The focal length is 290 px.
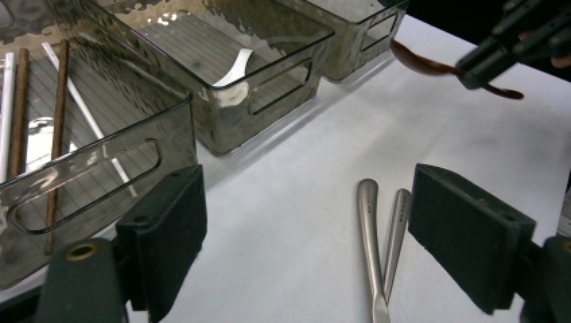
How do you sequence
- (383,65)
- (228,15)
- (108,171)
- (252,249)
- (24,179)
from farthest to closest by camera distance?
1. (383,65)
2. (228,15)
3. (108,171)
4. (252,249)
5. (24,179)

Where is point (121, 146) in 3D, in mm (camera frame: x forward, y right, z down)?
(173, -97, -9)

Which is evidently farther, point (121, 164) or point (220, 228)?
point (121, 164)

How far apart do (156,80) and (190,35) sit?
0.640 ft

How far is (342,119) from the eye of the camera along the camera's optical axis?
1.056 feet

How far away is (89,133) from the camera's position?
258 millimetres

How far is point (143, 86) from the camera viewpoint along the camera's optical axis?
0.249 meters

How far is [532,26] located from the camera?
249 mm

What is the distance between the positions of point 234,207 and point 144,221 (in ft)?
0.558

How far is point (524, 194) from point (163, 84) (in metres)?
0.348

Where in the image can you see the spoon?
[431,65]

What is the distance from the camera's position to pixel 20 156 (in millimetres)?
232

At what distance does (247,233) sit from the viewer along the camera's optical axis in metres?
0.222

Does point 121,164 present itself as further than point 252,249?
Yes

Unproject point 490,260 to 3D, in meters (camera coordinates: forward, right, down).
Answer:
(0.068, 0.048, 0.023)

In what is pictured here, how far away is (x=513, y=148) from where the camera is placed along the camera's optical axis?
0.331 m

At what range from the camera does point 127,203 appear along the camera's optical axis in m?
0.208

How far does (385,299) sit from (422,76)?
0.318m
